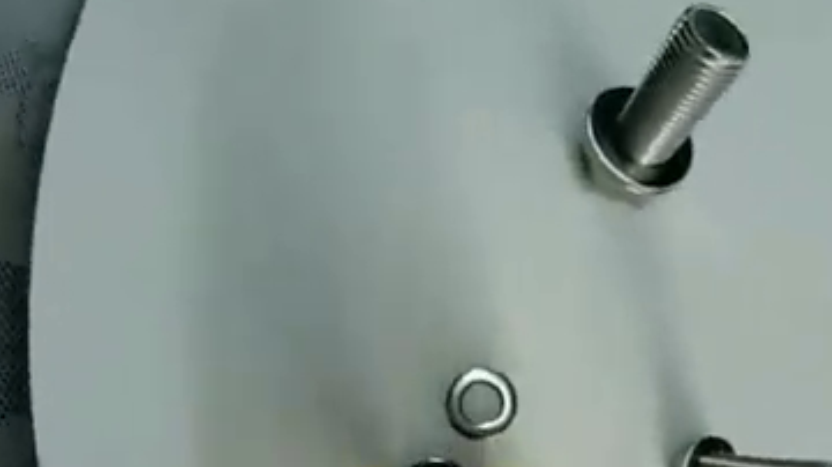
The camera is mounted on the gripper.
the small steel washer at x=479, y=377 distance to camera: 13.3 centimeters.
width (the small steel washer at x=479, y=377): 2.0 centimeters.
